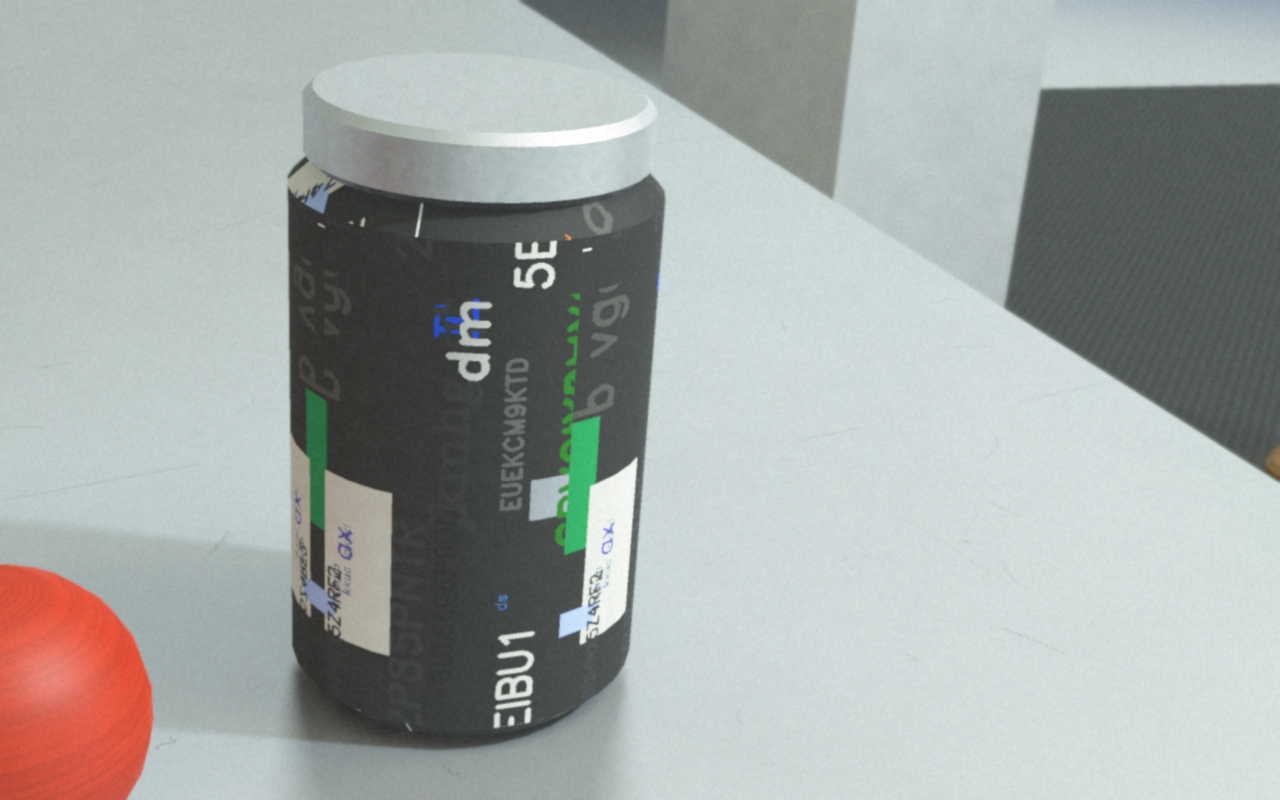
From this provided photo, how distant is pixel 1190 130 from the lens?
16.531 feet

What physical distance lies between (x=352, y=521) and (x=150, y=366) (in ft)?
0.73

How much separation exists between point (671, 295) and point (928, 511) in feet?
0.61

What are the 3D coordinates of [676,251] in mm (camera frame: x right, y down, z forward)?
(15, -61, 700)

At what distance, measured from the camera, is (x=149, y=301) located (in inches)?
23.83

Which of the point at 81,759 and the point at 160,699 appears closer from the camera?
the point at 81,759

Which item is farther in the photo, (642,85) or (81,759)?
(642,85)

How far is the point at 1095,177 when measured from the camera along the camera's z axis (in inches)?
175.68

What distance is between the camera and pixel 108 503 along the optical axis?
46.4 cm

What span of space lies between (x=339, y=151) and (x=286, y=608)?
137mm

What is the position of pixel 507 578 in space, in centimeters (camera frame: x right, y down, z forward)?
(-2.8, 3.7, 35.6)

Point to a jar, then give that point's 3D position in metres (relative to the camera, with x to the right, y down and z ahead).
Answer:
(469,384), at (-0.034, -0.003, 0.336)

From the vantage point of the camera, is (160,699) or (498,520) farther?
(160,699)

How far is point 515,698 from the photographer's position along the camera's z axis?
0.37m

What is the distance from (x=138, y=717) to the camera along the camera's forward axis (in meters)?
0.32

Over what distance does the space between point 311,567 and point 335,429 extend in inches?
1.46

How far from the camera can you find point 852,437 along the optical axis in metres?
0.54

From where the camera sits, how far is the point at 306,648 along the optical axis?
38.0 cm
